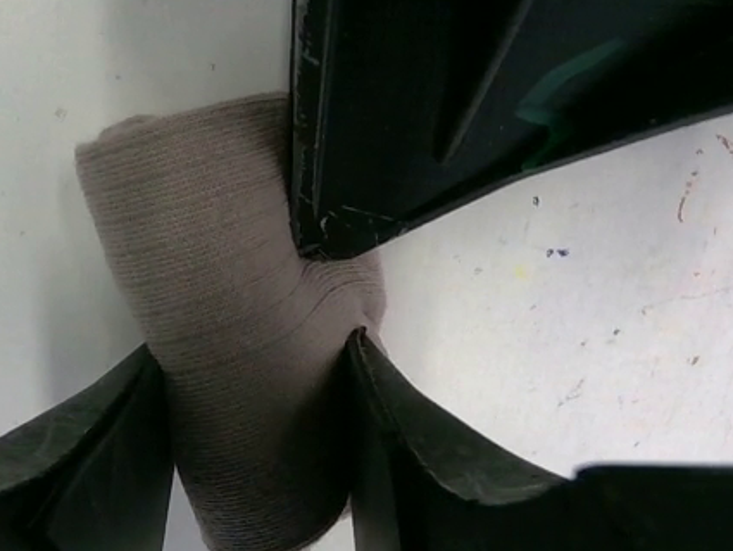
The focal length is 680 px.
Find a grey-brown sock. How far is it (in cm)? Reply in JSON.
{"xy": [245, 323], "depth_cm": 12.2}
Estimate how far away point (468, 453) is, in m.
0.08
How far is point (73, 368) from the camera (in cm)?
15.0
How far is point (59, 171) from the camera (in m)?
0.14
